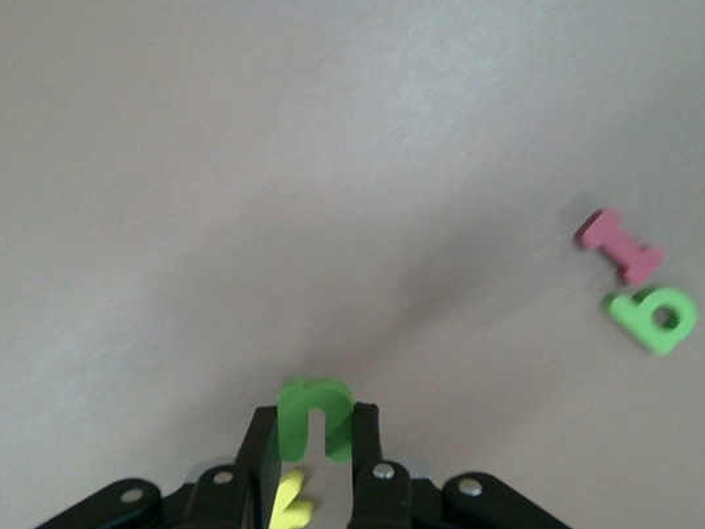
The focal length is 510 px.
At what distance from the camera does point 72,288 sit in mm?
224

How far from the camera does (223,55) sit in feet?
0.669

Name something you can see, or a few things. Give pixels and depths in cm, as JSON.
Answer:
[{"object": "green letter", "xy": [340, 422], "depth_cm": 15.5}]

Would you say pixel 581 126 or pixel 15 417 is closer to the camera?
pixel 581 126

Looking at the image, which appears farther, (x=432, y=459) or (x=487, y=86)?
(x=432, y=459)

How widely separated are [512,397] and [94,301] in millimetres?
189

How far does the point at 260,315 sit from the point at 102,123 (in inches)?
4.18

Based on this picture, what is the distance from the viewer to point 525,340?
0.713 ft

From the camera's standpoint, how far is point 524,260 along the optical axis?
21.2cm

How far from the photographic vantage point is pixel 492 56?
0.199 metres

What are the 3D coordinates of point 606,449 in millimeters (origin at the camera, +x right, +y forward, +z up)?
(111, 223, -81)

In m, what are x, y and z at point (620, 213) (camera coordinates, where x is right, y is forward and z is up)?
(0.110, 0.206, 0.021)

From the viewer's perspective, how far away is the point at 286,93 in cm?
20.5

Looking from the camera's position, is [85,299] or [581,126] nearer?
[581,126]

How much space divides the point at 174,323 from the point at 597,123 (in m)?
0.197

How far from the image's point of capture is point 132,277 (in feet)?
0.727

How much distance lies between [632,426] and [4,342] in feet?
0.931

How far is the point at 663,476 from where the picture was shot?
224 millimetres
